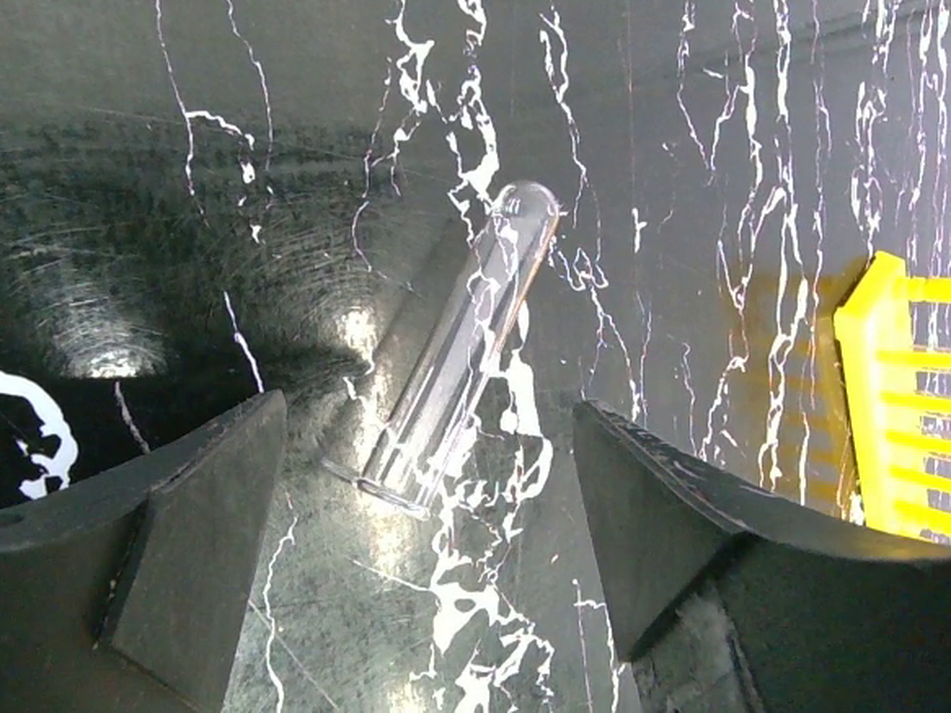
In this image, is the yellow holed plastic rack at (902, 460) less than 250 millimeters from the tips of the fingers? (yes/no)
=> no
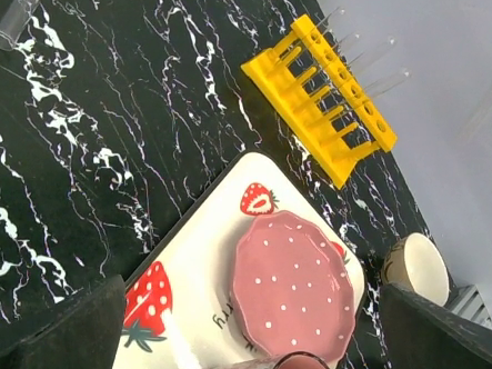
In this image, is the strawberry tray at (180, 332) less than 570 millimeters from the tips of the fingers? (yes/no)
=> yes
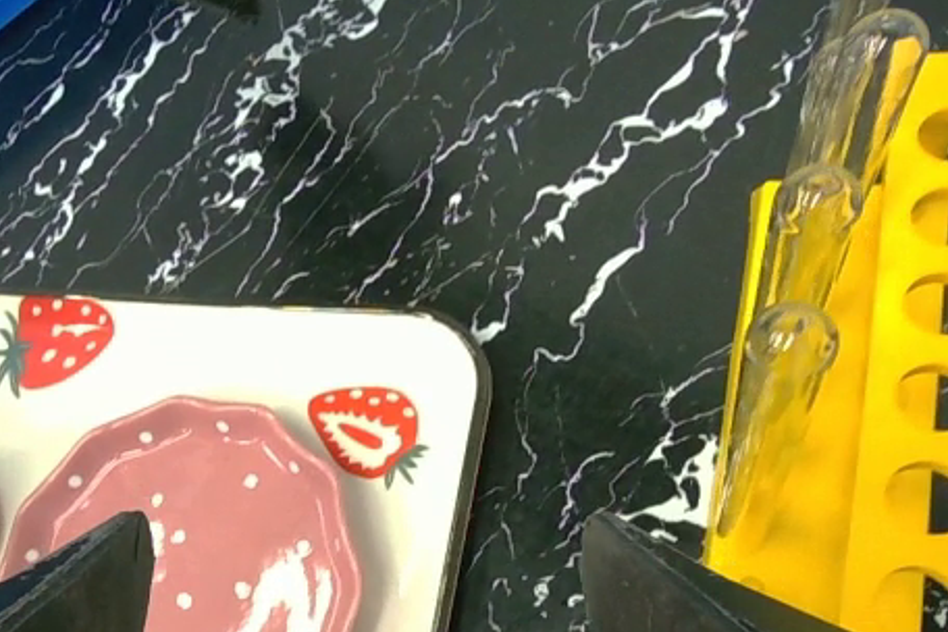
In this image, is the yellow holed rack at (849, 551) less than 83 millimeters from the tips of the fingers? (yes/no)
=> no
